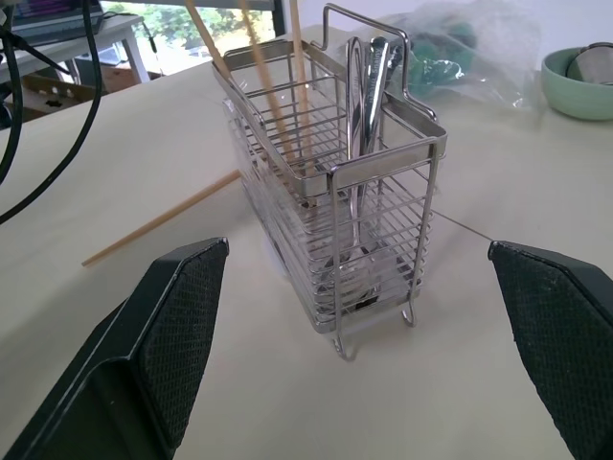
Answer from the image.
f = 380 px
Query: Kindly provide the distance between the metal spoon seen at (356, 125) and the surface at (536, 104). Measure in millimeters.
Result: 383 mm
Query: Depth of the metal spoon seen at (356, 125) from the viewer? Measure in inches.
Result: 8.9 in
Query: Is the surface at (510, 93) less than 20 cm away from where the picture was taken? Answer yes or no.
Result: no
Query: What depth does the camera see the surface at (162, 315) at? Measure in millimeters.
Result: 64 mm
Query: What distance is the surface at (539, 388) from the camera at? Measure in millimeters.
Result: 80 mm
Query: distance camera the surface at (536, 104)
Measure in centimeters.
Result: 48.1 cm
